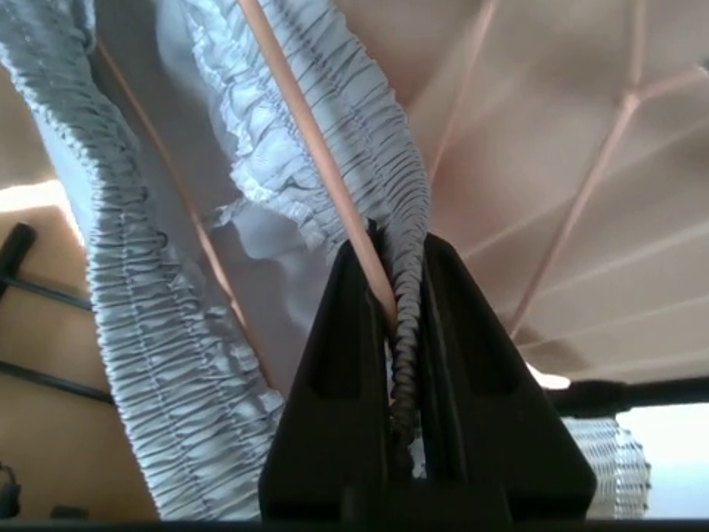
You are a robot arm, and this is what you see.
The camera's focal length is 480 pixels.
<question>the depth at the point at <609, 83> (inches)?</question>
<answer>16.8</answer>
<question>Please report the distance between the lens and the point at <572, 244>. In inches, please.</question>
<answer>27.3</answer>
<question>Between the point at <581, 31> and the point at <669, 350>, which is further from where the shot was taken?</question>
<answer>point at <669, 350></answer>
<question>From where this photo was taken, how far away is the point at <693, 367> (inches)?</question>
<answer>39.2</answer>
